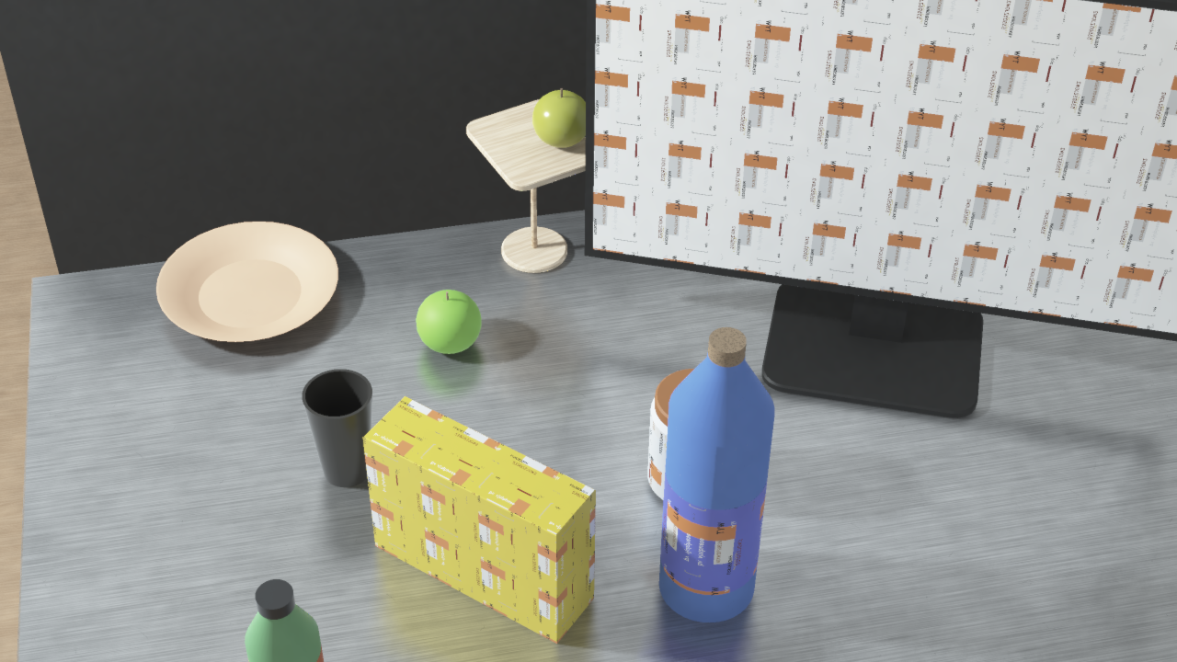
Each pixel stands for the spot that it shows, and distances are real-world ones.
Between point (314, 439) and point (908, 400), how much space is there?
0.59 metres

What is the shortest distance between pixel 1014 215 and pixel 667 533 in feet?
1.53

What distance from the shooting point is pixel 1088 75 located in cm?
157.7

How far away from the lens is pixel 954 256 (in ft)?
5.73

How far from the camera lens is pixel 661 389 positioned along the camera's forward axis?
1649 mm

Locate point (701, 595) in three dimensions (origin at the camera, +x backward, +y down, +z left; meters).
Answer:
(-1.573, 0.235, -0.100)

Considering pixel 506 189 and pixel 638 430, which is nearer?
pixel 638 430

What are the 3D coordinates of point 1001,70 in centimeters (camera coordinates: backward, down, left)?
(-159.1, -23.4, -37.1)

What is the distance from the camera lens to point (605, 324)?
6.177ft

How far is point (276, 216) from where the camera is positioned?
7.291 feet

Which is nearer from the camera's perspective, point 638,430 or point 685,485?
point 685,485

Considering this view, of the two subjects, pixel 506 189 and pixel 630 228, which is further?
pixel 506 189

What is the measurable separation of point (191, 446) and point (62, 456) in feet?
0.41

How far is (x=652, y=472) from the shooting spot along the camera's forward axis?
66.59 inches

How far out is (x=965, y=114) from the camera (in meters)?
1.63

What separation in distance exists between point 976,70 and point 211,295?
838 millimetres

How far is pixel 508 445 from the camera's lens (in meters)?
1.75
